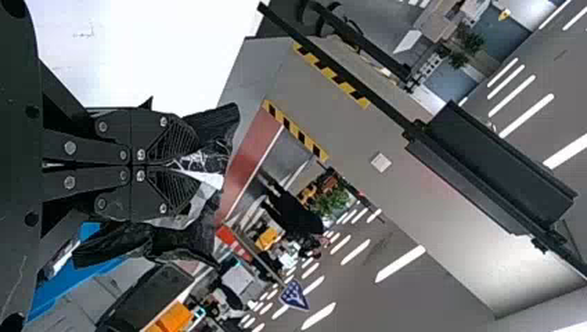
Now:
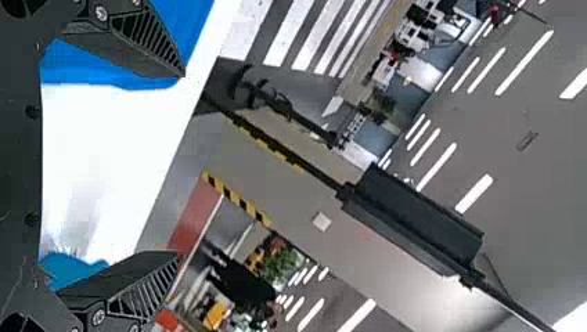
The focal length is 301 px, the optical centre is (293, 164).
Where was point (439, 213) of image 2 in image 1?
[524, 166]
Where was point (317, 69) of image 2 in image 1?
out of view
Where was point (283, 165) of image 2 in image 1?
[347, 99]
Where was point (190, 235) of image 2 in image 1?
[248, 163]
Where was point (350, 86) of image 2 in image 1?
[432, 18]
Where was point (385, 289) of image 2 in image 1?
[438, 238]
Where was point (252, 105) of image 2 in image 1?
[320, 33]
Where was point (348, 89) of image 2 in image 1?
[428, 22]
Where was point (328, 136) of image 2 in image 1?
[401, 71]
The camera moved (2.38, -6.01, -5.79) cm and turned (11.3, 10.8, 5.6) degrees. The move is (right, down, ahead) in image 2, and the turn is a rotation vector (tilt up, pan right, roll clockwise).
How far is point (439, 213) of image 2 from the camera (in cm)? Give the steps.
Same point in image 1: (524, 166)
Lens distortion: small
Without the rotation = (524, 166) rotated by (-11.3, -10.8, -5.6) degrees = (449, 205)
Parallax in x = 449 - 439 = 10 px
Pixels from centre = 449 - 293 = 156 px
Depth = (focal length · move right - pixels from centre · move ahead) / parallax = (301 · 2.38 - 156 · (-5.79)) / 10 = (716.38 - (-903.24)) / 10 = 1619.62 / 10 = 162.0 cm
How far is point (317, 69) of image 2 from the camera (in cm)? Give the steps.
Same point in image 1: out of view, so can't triangulate
Depth ≈ 413.6 cm
